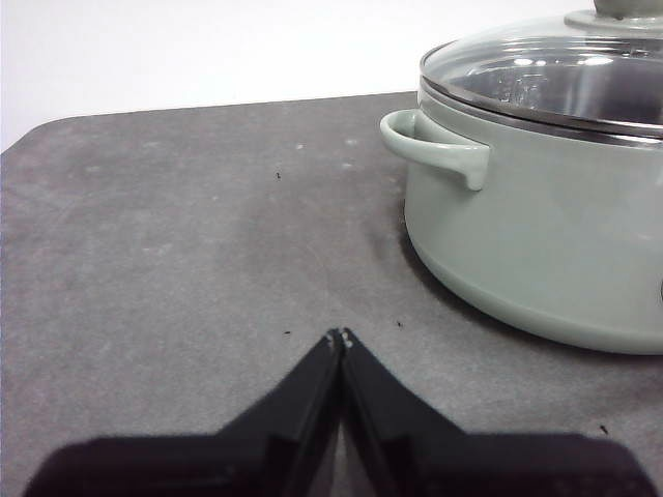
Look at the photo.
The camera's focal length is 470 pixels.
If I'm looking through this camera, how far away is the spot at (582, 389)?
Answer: The depth of the spot at (582, 389) is 25.5 centimeters.
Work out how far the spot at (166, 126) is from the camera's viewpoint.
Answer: The spot at (166, 126) is at a depth of 66.5 centimeters.
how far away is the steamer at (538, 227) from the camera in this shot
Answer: Relative to the camera, the steamer at (538, 227) sits at a depth of 23.3 centimeters.
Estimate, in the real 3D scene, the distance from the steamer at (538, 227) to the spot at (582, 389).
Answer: Measured in 3D, the distance from the steamer at (538, 227) to the spot at (582, 389) is 9.6 centimeters.
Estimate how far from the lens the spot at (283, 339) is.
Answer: The z-distance from the camera to the spot at (283, 339) is 29.7 centimeters.
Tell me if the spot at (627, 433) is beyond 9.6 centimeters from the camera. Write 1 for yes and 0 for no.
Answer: 1
